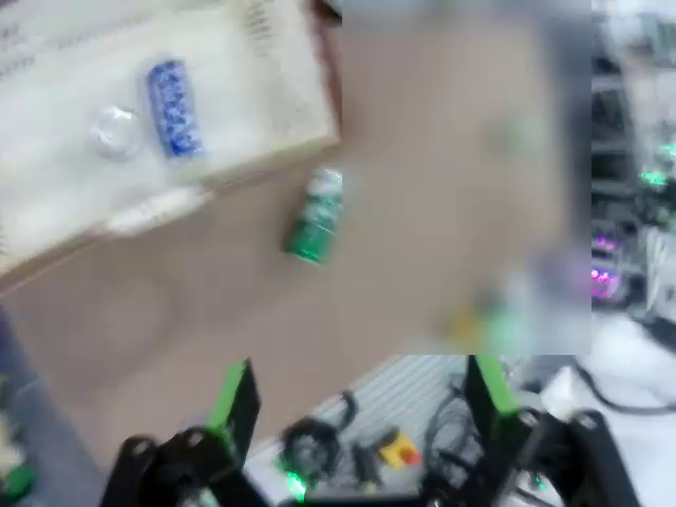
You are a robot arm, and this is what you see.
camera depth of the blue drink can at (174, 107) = 40.4 cm
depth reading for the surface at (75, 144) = 38.3 cm
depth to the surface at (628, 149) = 188.5 cm
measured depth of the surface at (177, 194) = 46.0 cm
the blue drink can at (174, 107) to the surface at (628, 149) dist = 258.5 cm
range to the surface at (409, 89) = 62.1 cm
